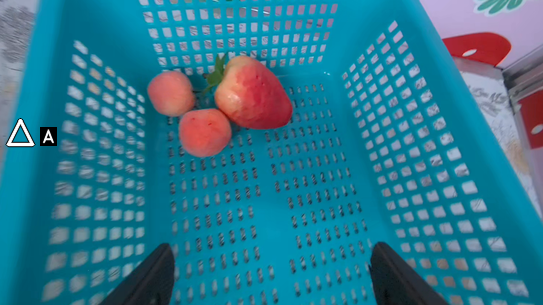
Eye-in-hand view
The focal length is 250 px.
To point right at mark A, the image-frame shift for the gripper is up.
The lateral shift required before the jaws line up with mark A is 12cm left.
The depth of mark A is 12cm.
